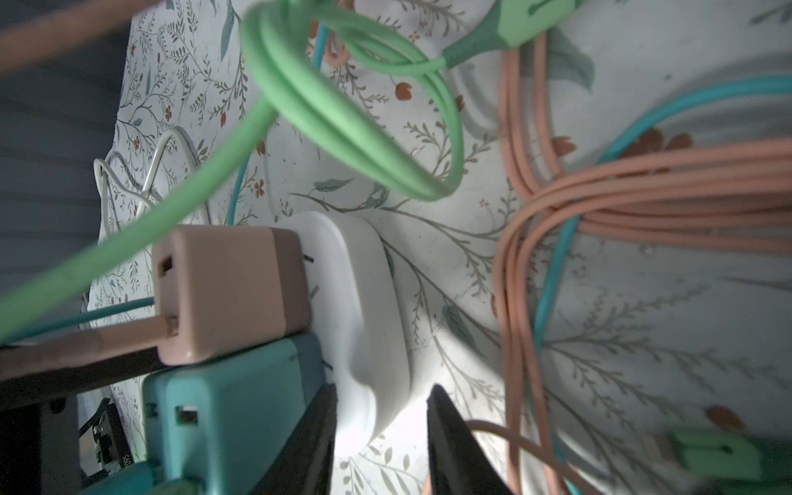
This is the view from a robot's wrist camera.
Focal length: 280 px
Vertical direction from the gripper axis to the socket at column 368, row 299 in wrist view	up
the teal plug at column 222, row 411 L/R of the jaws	left
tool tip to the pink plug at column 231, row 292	6 centimetres
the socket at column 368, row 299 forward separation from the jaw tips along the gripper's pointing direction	3 centimetres
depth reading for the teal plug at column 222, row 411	8 centimetres
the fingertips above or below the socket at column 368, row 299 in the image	below
